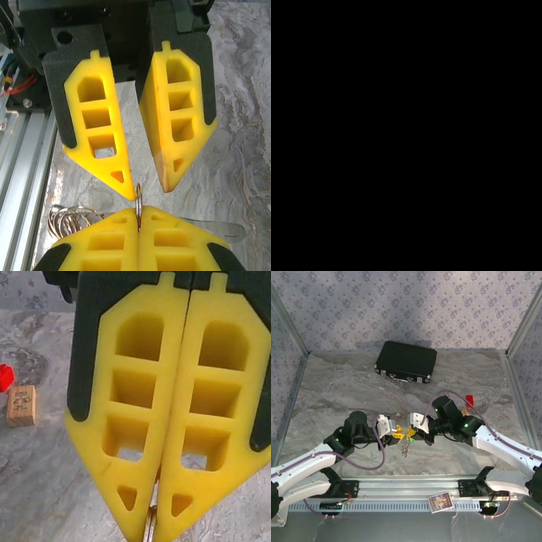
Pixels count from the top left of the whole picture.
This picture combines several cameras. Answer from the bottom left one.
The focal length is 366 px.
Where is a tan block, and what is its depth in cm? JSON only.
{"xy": [22, 404], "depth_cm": 42.0}
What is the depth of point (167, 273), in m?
0.083
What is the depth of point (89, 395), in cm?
8.9
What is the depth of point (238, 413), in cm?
8.4
